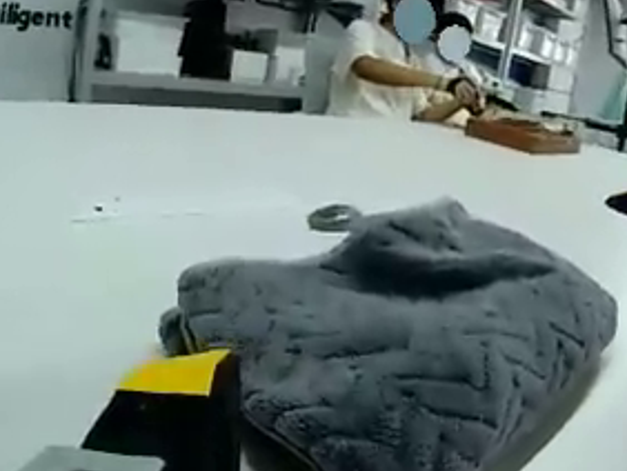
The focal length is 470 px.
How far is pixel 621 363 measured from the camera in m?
0.29

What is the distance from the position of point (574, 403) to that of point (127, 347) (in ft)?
0.96

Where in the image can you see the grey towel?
(390, 352)

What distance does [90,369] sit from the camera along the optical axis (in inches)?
10.76

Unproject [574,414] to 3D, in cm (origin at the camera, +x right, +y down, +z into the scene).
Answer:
(14.9, 11.7, 24.2)

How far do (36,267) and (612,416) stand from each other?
476mm

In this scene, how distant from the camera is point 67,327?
1.032 ft

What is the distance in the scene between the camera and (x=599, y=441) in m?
0.21

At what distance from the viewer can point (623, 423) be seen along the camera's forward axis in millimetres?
224

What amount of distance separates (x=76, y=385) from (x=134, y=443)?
8.59 inches

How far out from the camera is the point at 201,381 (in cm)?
10.0

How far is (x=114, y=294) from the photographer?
0.37 meters

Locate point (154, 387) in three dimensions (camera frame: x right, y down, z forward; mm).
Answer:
(-37, 34, 98)

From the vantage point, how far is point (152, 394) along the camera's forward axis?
95mm
